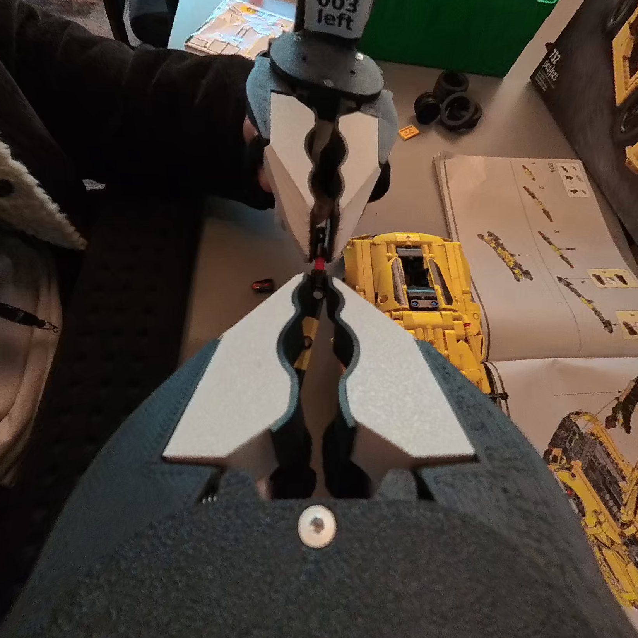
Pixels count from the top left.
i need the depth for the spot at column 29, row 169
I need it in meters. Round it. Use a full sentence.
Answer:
The z-distance from the camera to the spot at column 29, row 169 is 0.25 m.
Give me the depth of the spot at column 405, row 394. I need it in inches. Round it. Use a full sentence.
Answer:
Along the camera's viewing axis, the spot at column 405, row 394 is 3 in out.
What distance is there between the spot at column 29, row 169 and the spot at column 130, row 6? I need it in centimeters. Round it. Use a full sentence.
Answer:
Measured in 3D, the distance from the spot at column 29, row 169 to the spot at column 130, row 6 is 97 cm.
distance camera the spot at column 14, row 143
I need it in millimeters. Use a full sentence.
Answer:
The camera is separated from the spot at column 14, row 143 by 239 mm.
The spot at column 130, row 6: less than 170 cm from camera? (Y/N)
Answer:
Y
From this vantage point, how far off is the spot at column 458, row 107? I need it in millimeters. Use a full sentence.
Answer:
The spot at column 458, row 107 is at a depth of 408 mm.
